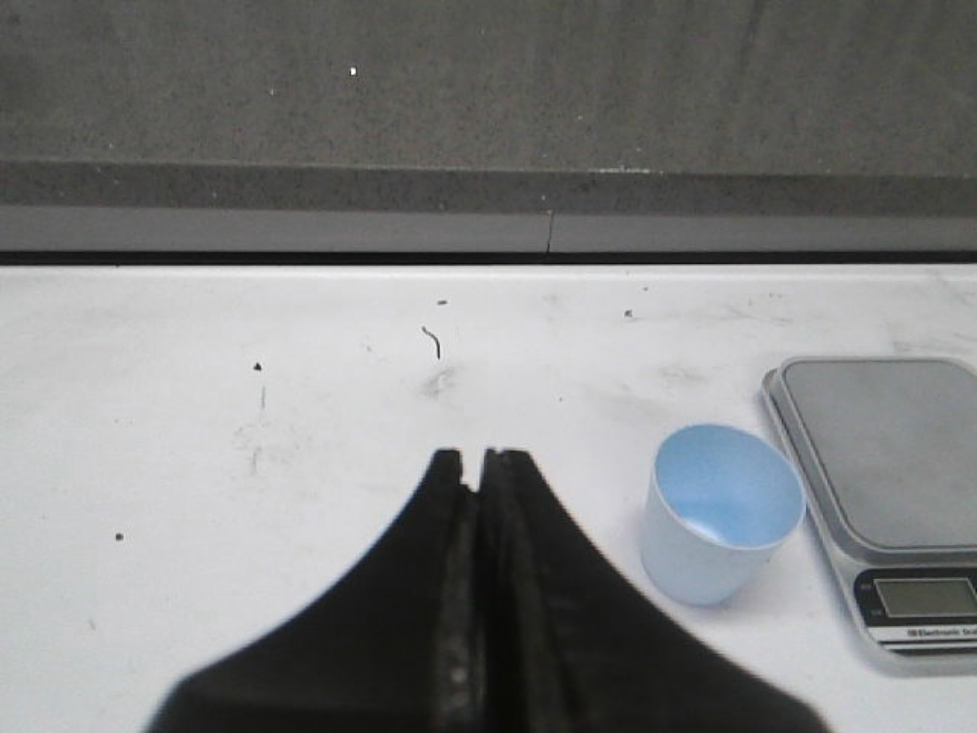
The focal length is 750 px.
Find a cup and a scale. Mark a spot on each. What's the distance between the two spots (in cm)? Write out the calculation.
Cup: at (724, 504), depth ≈ 44.1 cm
Scale: at (880, 431), depth ≈ 46.6 cm
Difference across the image ≈ 11.1 cm
Depth difference = 46.6 − 44.1 = 2.5 cm
Distance = √(difference across the image² + depth difference²) = √(11.1² + 2.5²) = 11.4 cm
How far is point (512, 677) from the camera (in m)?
0.08
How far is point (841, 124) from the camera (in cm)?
62.7
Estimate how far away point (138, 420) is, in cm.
49.0
